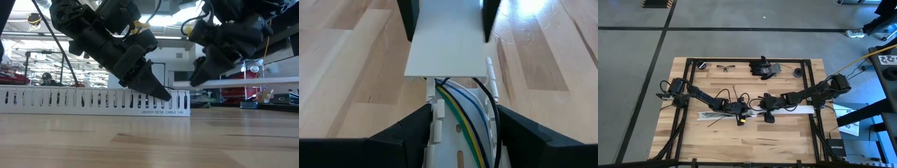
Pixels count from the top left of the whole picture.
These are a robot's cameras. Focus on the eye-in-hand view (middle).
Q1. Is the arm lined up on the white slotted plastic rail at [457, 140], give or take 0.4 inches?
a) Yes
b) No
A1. b

